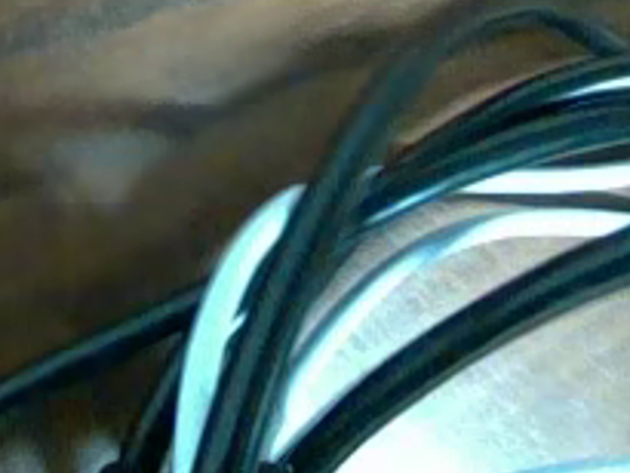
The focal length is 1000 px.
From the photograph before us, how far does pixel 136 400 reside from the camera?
0.10 meters

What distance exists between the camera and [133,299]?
0.10m

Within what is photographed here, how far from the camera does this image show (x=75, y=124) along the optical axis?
0.10 m

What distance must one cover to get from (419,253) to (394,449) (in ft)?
0.08

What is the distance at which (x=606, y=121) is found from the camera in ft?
0.36

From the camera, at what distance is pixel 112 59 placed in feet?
0.32

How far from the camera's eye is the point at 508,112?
11.0cm

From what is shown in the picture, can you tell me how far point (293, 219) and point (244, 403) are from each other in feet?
0.06

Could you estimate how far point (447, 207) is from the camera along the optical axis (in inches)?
4.43

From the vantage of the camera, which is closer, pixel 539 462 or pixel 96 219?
pixel 96 219

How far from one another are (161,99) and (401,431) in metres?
0.05

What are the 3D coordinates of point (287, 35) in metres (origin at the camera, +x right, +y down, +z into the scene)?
(-0.003, -0.021, 0.106)

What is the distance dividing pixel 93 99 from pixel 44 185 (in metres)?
0.01

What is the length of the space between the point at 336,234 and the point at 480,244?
2.5cm

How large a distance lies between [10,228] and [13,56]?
17mm

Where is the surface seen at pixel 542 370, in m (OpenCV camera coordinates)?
(0.027, 0.016, 0.124)

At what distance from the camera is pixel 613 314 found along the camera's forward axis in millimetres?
127

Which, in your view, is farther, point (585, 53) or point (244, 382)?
point (585, 53)

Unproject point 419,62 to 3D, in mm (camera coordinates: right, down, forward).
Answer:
(11, -19, 109)

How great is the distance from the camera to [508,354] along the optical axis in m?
0.12

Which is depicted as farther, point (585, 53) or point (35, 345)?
point (585, 53)
